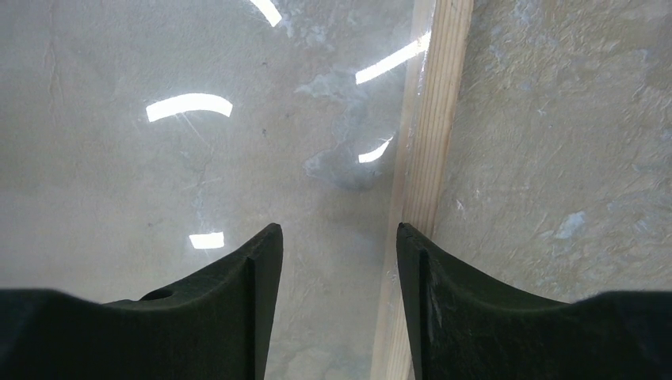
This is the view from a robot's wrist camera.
Please identify which of the spot at pixel <245, 138> and the spot at pixel <655, 352> is nearest the camera.
A) the spot at pixel <655, 352> B) the spot at pixel <245, 138>
-> A
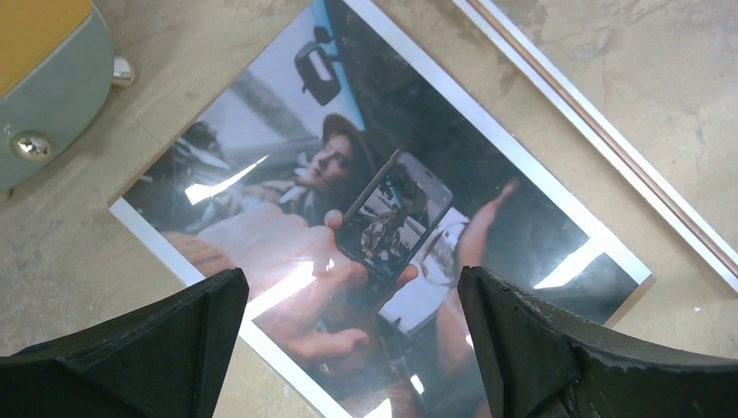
Please identify which of the spot at pixel <256, 70> and the spot at pixel <567, 377> is nearest the camera.
A) the spot at pixel <567, 377> B) the spot at pixel <256, 70>
-> A
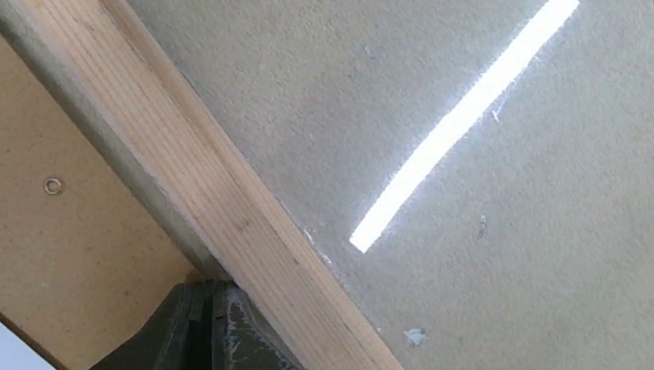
Please identify which of the spot at pixel <523, 141> and the spot at pixel <224, 296> is nearest the camera.
A) the spot at pixel <523, 141> B) the spot at pixel <224, 296>
-> B
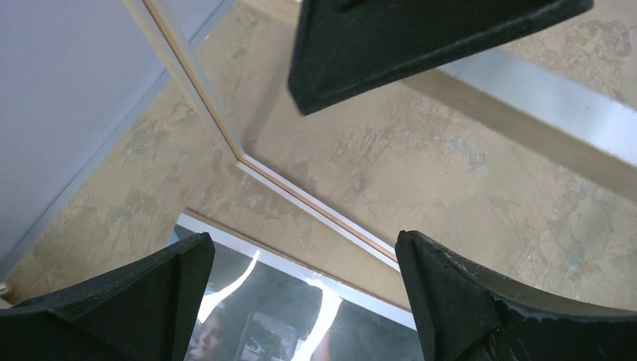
Please identify which of the spot at pixel <586, 265> and the spot at pixel <378, 76> is nearest the camera.
A) the spot at pixel <378, 76> B) the spot at pixel <586, 265>
-> A
